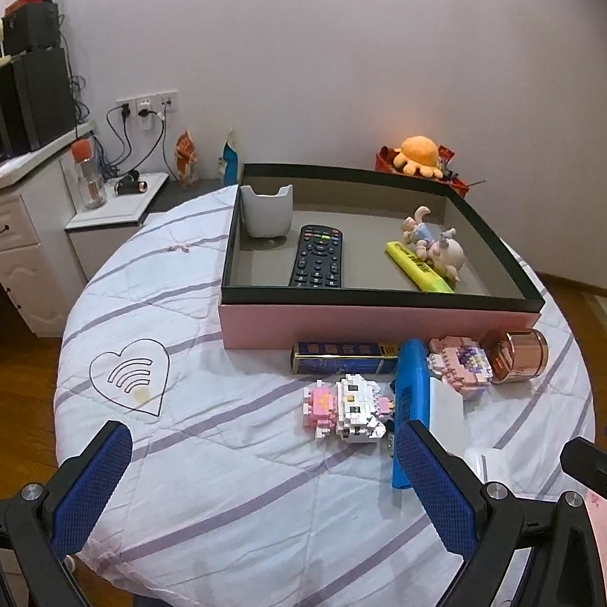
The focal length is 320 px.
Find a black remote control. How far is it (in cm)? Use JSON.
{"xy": [319, 246], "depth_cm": 29.8}
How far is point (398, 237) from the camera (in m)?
0.344
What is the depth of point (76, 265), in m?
1.033
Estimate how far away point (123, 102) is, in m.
0.917
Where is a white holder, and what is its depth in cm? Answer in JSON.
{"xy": [267, 215], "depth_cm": 30.3}
